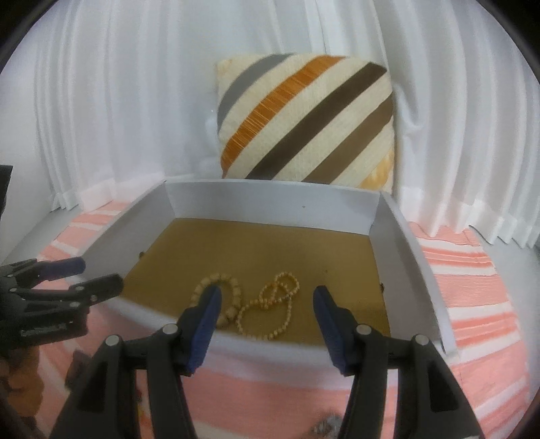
Input: Pixel (x=399, y=221) is how far from the camera?
Output: 26.2 centimeters
Input: Please determine whether pixel (x=395, y=274) is closer to the camera than pixel (x=376, y=155).
Output: Yes
Input: What is the depth value of pixel (x=284, y=221)?
Output: 42.2 centimeters
Input: I'd like to know the distance between pixel (x=376, y=155) and pixel (x=395, y=274).
Output: 23.1 centimeters
Input: What's the camera's distance to pixel (x=227, y=268)?
Output: 33.5 centimeters
Input: What distance is pixel (x=237, y=184) from the camera at?
Output: 39.1 centimeters
Input: What depth does the camera see pixel (x=372, y=128) at?
Output: 32.8 centimeters
Input: Determine the distance from pixel (x=284, y=221) to pixel (x=399, y=221).
Output: 22.6 centimeters
